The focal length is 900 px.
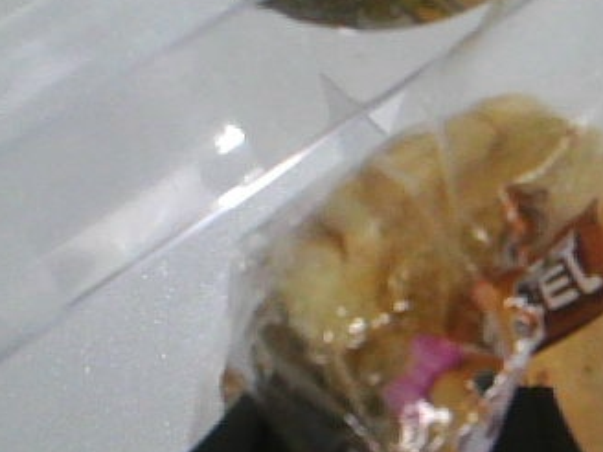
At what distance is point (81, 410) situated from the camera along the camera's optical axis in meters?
0.328

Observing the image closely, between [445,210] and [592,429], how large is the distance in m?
0.047

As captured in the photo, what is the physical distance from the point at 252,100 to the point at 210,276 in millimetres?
84

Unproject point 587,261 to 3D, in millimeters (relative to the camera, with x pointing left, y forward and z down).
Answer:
(-41, 125, 5)

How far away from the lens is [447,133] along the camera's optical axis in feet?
0.425

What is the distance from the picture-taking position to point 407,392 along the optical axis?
0.097 metres

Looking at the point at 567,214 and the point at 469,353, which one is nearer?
the point at 469,353

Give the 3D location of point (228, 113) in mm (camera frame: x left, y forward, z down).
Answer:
(30, 388, -48)

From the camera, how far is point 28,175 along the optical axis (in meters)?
0.383

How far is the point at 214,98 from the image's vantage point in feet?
1.288

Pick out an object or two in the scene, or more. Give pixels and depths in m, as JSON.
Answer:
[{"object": "golden-brown bread", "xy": [552, 263], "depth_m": 0.121}]

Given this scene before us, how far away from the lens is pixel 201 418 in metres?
0.317

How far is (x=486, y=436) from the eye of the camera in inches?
3.86

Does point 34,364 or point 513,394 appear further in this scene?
point 34,364

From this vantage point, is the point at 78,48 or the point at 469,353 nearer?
the point at 469,353

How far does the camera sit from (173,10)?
1.383 ft

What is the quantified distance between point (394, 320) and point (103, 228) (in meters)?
0.278
